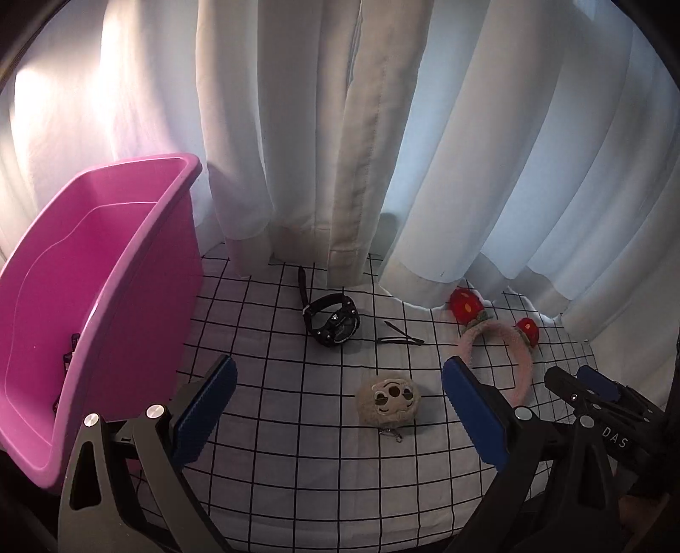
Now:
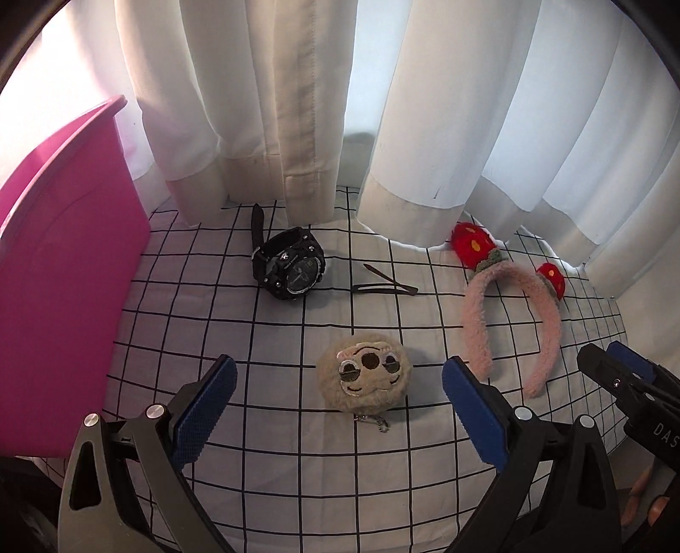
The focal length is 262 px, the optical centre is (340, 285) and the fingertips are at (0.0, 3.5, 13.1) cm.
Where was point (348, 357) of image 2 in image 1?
[379, 388]
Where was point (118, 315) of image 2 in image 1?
[181, 349]
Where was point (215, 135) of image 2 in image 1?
[273, 205]
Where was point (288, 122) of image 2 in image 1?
[342, 213]
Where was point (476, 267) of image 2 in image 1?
[467, 324]
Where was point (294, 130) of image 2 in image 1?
[344, 219]
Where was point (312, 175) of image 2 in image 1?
[352, 252]
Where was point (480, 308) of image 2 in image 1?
[469, 354]
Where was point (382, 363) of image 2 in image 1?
[401, 393]
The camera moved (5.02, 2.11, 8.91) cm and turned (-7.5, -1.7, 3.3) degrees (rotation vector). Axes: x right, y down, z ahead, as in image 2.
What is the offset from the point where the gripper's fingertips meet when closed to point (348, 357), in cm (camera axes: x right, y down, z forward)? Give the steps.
In image 1: (379, 388)
Lens distortion: too large to triangulate
Depth ~ 18.7 cm
Right of the camera ~ 0.6 cm
Down from the camera ~ 5.3 cm
Offset = (right, down, depth) - fingertips = (0.6, 5.3, 18.7) - (0.0, 3.5, 13.1) = (0.6, 1.8, 5.6) cm
Between the fingers? no
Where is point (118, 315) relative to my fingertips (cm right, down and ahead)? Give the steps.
In image 1: (181, 349)
Lens distortion: too large to triangulate
Depth ~ 20.9 cm
Right of the camera ~ -24.4 cm
Down from the camera ~ 3.4 cm
Offset = (right, down, depth) - fingertips = (-24.4, 3.4, 20.9) - (0.0, 3.5, 13.1) = (-24.4, -0.1, 7.8) cm
Between the fingers? no
